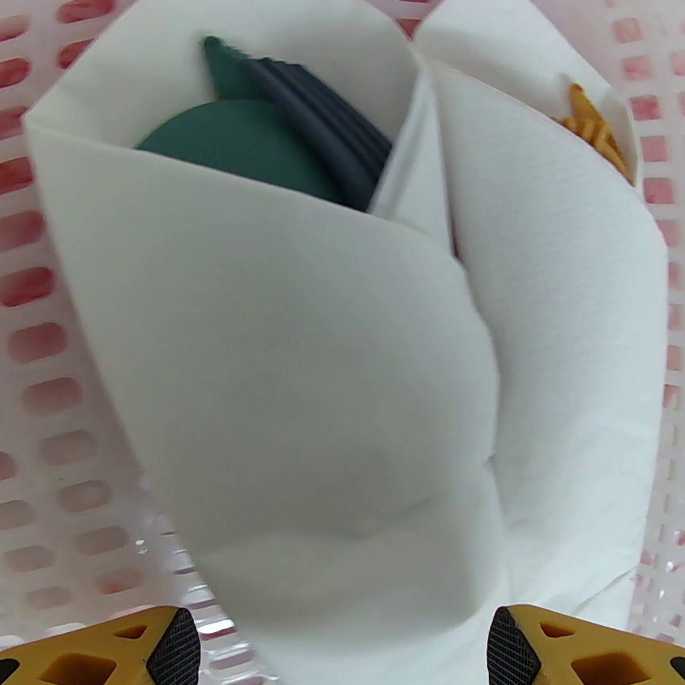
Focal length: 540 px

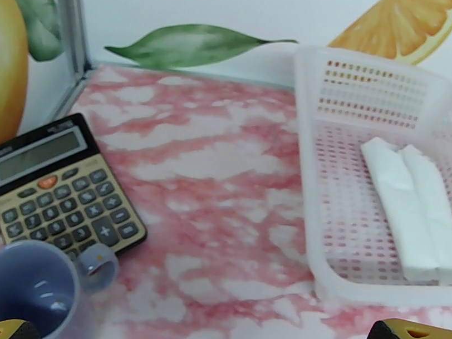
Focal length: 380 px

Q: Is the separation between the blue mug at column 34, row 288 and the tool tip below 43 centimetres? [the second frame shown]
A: yes
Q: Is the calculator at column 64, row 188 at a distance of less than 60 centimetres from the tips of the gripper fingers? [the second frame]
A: yes
